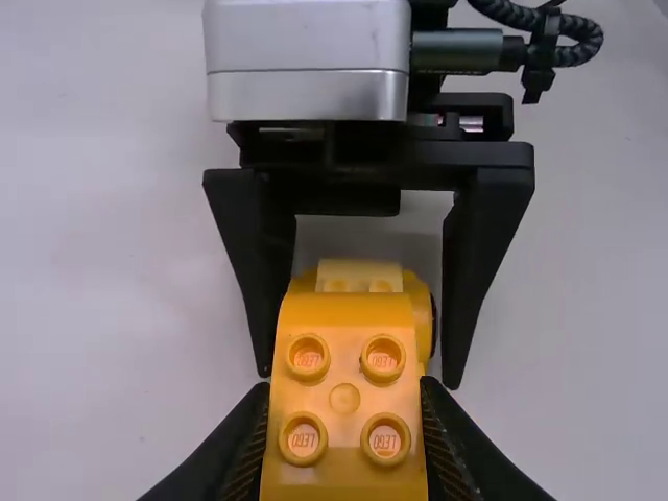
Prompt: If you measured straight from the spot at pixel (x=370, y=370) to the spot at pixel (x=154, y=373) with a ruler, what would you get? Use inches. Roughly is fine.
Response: 5 inches

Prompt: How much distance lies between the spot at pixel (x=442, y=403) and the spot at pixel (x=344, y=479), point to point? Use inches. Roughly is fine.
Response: 1 inch

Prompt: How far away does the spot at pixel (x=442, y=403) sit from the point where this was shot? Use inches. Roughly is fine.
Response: 3 inches

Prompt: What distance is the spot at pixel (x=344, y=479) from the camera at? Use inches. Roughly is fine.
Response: 3 inches

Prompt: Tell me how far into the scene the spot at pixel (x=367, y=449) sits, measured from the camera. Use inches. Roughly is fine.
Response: 3 inches

